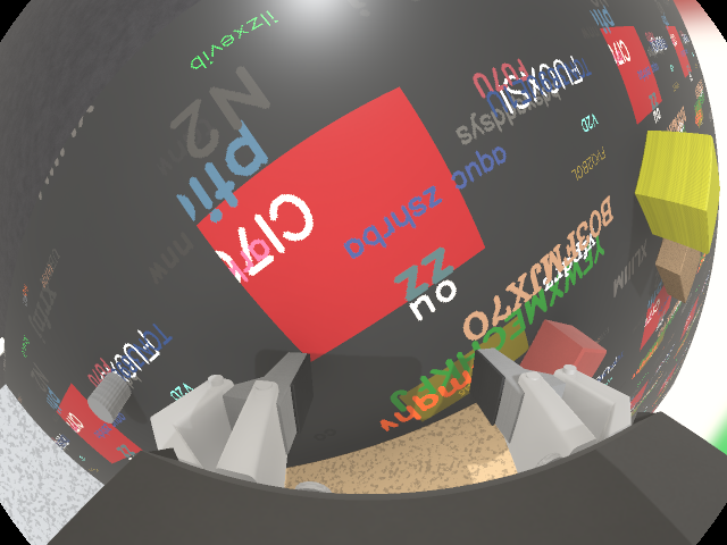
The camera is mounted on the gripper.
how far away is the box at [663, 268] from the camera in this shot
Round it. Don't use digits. twelve centimetres
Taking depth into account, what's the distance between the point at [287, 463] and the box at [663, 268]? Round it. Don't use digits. thirty-one centimetres
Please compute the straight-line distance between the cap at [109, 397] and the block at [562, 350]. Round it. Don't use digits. twenty-one centimetres
